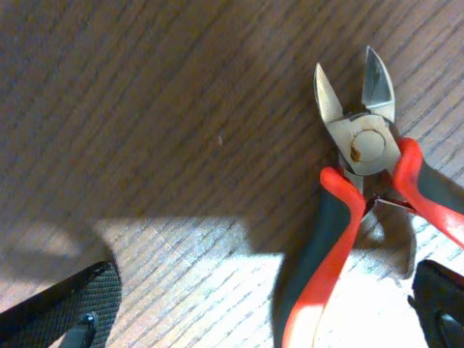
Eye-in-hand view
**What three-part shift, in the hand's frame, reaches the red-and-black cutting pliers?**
1.1 inches right / 1.7 inches up / 0.0 inches forward

